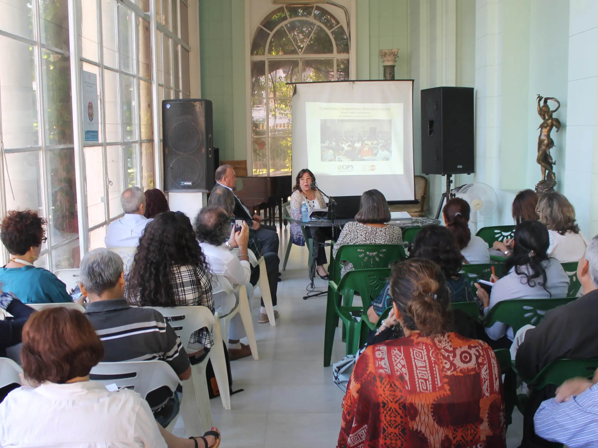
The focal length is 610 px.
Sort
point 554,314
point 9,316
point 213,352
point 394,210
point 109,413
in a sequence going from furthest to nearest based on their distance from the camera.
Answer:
1. point 394,210
2. point 213,352
3. point 9,316
4. point 554,314
5. point 109,413

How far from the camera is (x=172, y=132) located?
22.9 feet

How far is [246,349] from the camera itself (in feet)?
13.2

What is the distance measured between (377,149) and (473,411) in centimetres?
722

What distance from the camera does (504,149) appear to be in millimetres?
6482

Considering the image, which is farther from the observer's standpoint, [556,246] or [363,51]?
[363,51]

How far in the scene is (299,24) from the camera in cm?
1045

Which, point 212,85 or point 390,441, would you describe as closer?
point 390,441

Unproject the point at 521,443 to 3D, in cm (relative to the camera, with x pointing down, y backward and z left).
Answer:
(74, -207, -74)

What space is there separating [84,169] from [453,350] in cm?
359

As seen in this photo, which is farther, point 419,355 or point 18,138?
point 18,138

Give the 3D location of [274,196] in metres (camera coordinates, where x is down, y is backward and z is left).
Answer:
(-0.42, -9.20, 0.38)

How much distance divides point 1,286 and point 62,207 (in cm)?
200

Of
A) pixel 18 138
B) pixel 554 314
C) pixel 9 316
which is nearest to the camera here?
pixel 554 314

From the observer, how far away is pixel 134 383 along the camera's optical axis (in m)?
2.12

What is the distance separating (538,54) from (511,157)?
3.44ft

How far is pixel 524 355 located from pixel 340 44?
9026 millimetres

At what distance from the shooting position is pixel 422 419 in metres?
1.63

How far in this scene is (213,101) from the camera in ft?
34.6

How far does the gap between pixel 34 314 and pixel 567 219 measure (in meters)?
2.99

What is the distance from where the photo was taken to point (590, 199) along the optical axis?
442cm

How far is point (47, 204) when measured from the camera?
412cm

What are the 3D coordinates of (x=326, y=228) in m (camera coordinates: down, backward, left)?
(0.05, -6.31, -0.28)
